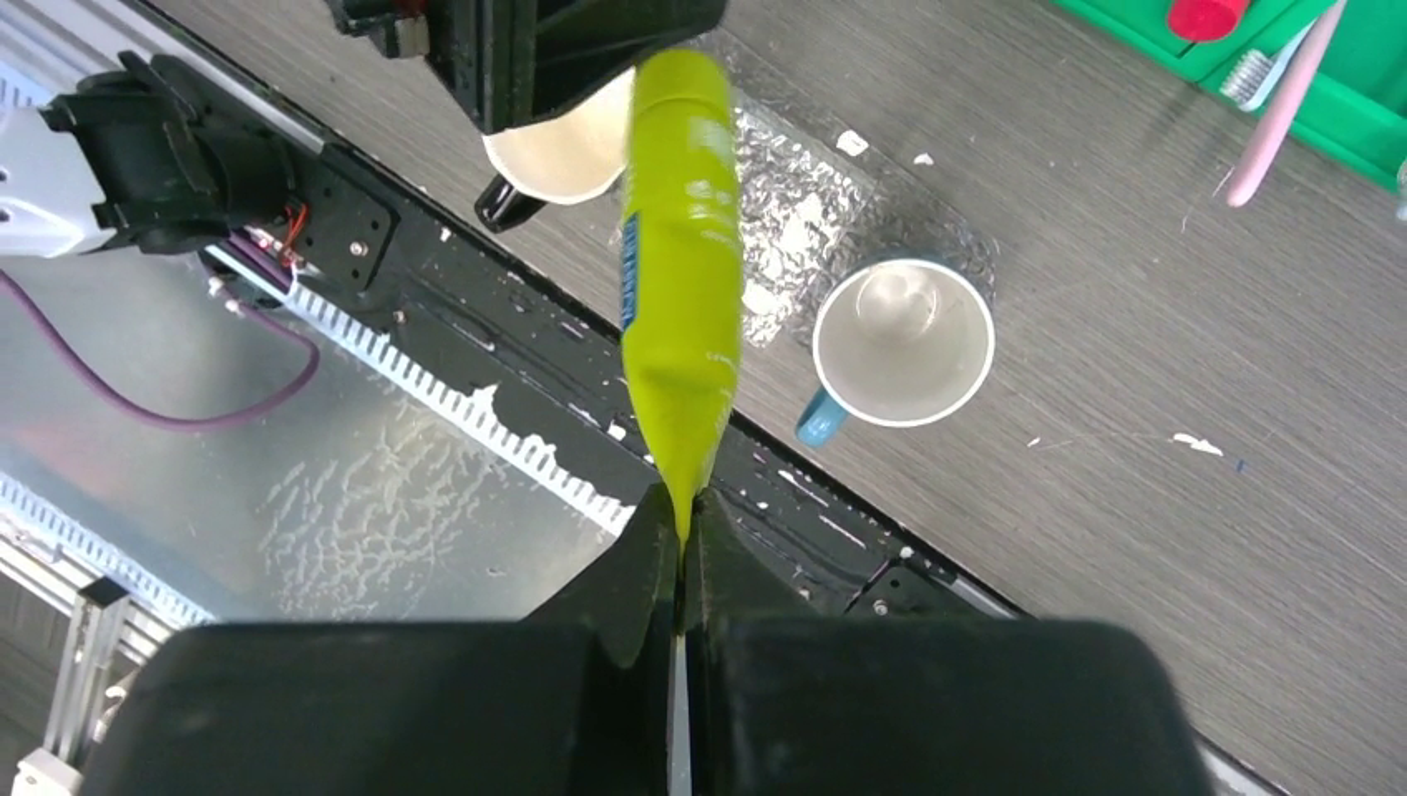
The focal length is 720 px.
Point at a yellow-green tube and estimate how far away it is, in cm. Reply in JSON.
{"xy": [681, 314], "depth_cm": 14.8}
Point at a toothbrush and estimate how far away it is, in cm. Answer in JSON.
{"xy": [1258, 156], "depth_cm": 30.3}
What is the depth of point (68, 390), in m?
0.62
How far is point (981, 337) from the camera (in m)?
0.33
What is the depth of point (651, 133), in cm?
17.3
